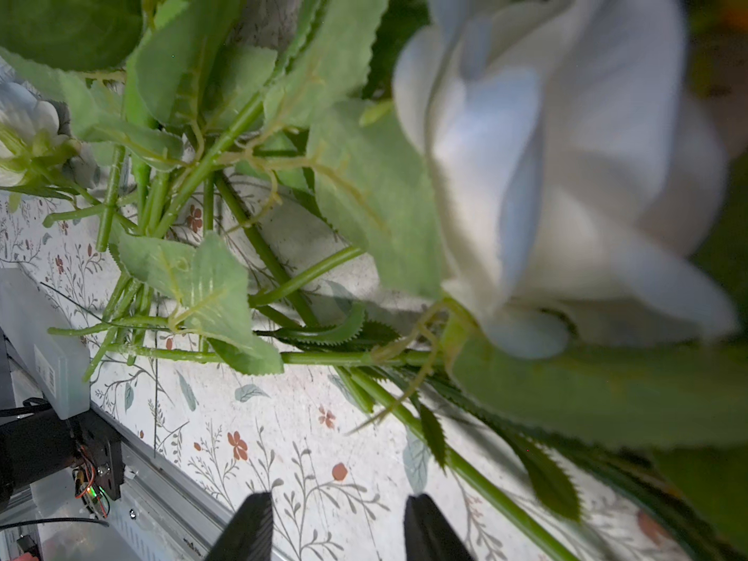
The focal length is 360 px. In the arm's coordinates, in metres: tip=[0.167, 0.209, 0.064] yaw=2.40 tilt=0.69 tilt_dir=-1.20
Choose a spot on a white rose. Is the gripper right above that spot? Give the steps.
White rose: at (13, 150)
Going straight down, the gripper lands at: (416, 438)
Gap right in the picture ≈ -0.309 m
Gap up in the picture ≈ 0.128 m
Picture right, in the arm's axes = (cos(yaw), sin(yaw)) = (cos(2.40), sin(2.40)) = (-0.737, 0.675)
Picture up, in the arm's axes = (-sin(yaw), cos(yaw)) = (-0.675, -0.737)
Move = gap right × picture right + gap up × picture up = -0.309 × (-0.737, 0.675) + 0.128 × (-0.675, -0.737) = (0.141, -0.303) m
Goal = tip + move = (0.167, 0.209) + (0.141, -0.303) = (0.308, -0.094) m
Length of the move = √(0.141² + (-0.303)²) = 0.334 m
Lined up (within 0.02 m)? 0.334 ≥ 0.02, so no
